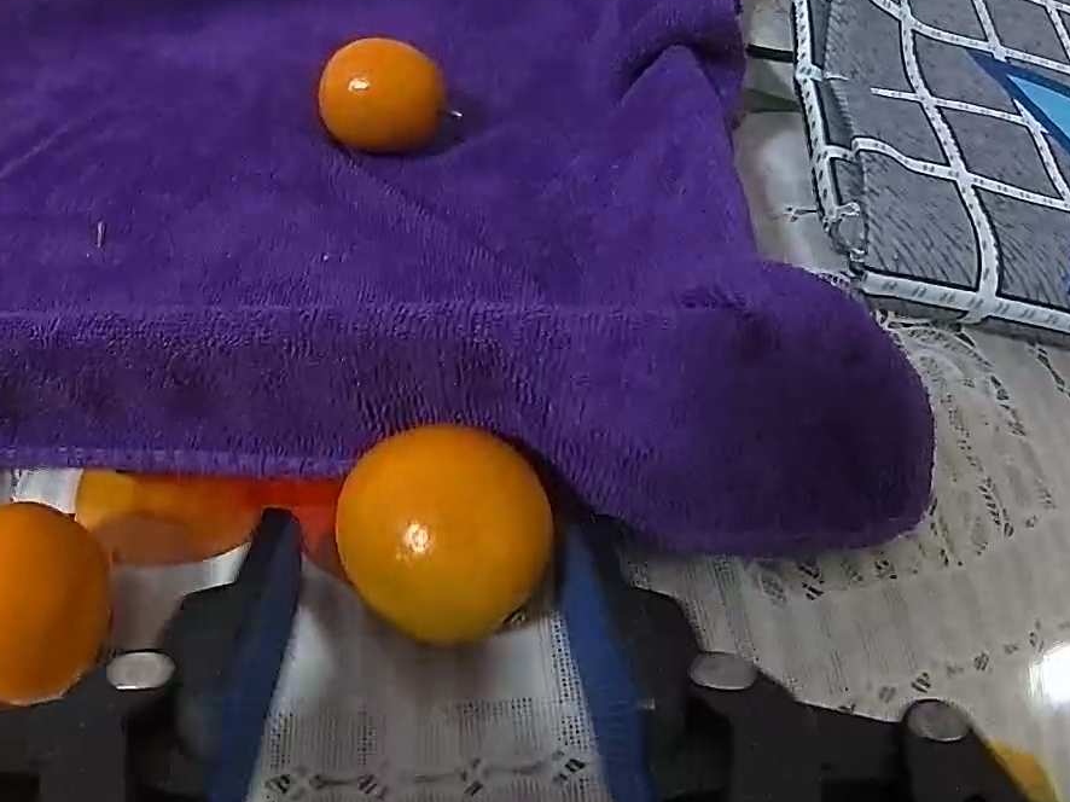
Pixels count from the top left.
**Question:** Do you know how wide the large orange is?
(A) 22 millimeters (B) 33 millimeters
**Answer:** (B)

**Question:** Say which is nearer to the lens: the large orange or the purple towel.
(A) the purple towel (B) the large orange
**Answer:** (B)

